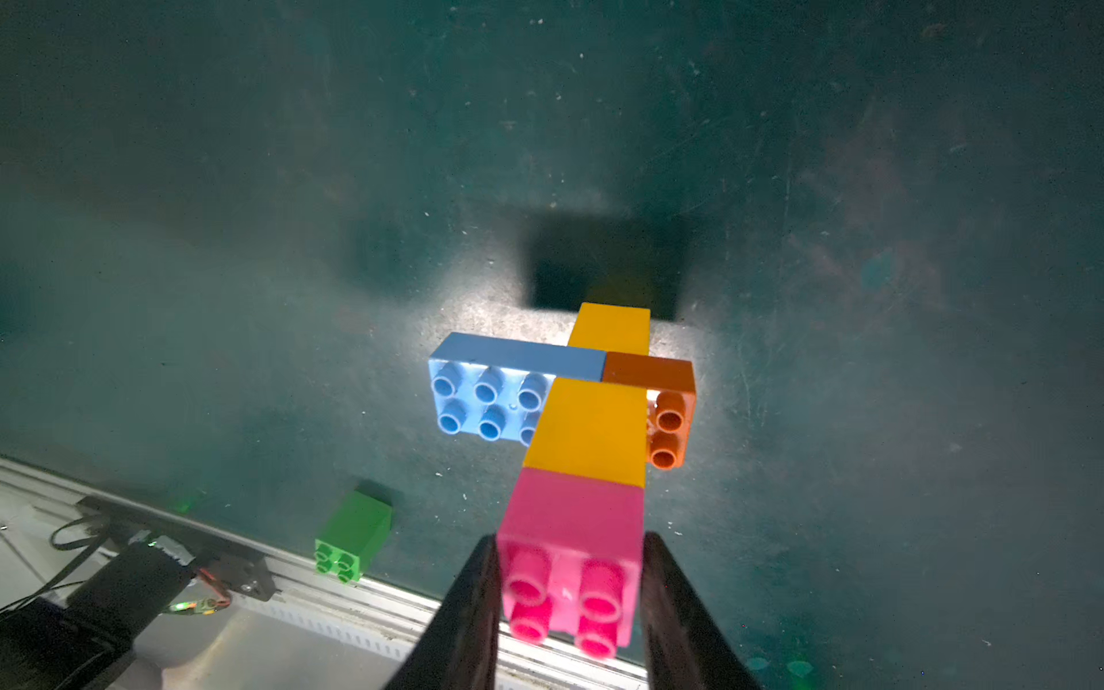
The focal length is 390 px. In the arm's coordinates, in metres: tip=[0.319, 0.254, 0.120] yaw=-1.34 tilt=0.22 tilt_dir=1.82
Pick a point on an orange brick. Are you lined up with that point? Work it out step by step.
Orange brick: at (670, 413)
Where the gripper would land: (560, 561)
Offset right in the picture ≈ 0.027 m
Offset up in the picture ≈ 0.008 m
Picture right, in the arm's axes = (cos(yaw), sin(yaw)) = (cos(-1.34), sin(-1.34)) = (0.229, -0.973)
Picture up, in the arm's axes = (-sin(yaw), cos(yaw)) = (0.973, 0.229)
Move = offset right × picture right + offset up × picture up = 0.027 × (0.229, -0.973) + 0.008 × (0.973, 0.229) = (0.014, -0.024) m
Goal = tip + move = (0.319, 0.254) + (0.014, -0.024) = (0.333, 0.230) m
Distance to move = √(0.014² + (-0.024)²) = 0.028 m
Lined up (within 0.02 m)? 0.028 ≥ 0.02, so no
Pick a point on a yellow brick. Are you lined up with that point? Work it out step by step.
Yellow brick: at (587, 431)
Where the gripper would land: (560, 561)
Offset right in the picture ≈ 0.001 m
Offset up in the picture ≈ 0.015 m
Picture right, in the arm's axes = (cos(yaw), sin(yaw)) = (cos(-1.34), sin(-1.34)) = (0.229, -0.973)
Picture up, in the arm's axes = (-sin(yaw), cos(yaw)) = (0.973, 0.229)
Move = offset right × picture right + offset up × picture up = 0.001 × (0.229, -0.973) + 0.015 × (0.973, 0.229) = (0.015, 0.002) m
Goal = tip + move = (0.319, 0.254) + (0.015, 0.002) = (0.334, 0.256) m
Distance to move = √(0.015² + 0.002²) = 0.015 m
Lined up (within 0.02 m)? 0.015 < 0.02, so yes
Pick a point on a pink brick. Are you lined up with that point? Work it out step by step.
Pink brick: at (566, 573)
Where the gripper would land: (560, 561)
Offset right in the picture ≈ 0.002 m
Offset up in the picture ≈ 0.005 m, ignoring height (the point only appears below the landing spot because of the viewpoint)
Picture right, in the arm's axes = (cos(yaw), sin(yaw)) = (cos(-1.34), sin(-1.34)) = (0.229, -0.973)
Picture up, in the arm's axes = (-sin(yaw), cos(yaw)) = (0.973, 0.229)
Move = offset right × picture right + offset up × picture up = 0.002 × (0.229, -0.973) + 0.005 × (0.973, 0.229) = (0.005, -0.001) m
Goal = tip + move = (0.319, 0.254) + (0.005, -0.001) = (0.324, 0.253) m
Distance to move = √(0.005² + (-0.001)²) = 0.005 m
Lined up (within 0.02 m)? 0.005 < 0.02, so yes
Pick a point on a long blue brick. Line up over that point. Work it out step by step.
Long blue brick: at (491, 394)
Where the gripper would land: (560, 561)
Offset right in the picture ≈ -0.037 m
Offset up in the picture ≈ 0.007 m
Picture right, in the arm's axes = (cos(yaw), sin(yaw)) = (cos(-1.34), sin(-1.34)) = (0.229, -0.973)
Picture up, in the arm's axes = (-sin(yaw), cos(yaw)) = (0.973, 0.229)
Move = offset right × picture right + offset up × picture up = -0.037 × (0.229, -0.973) + 0.007 × (0.973, 0.229) = (-0.002, 0.038) m
Goal = tip + move = (0.319, 0.254) + (-0.002, 0.038) = (0.317, 0.292) m
Distance to move = √((-0.002)² + 0.038²) = 0.038 m
Lined up before the move (within 0.02 m)? 0.038 ≥ 0.02, so no
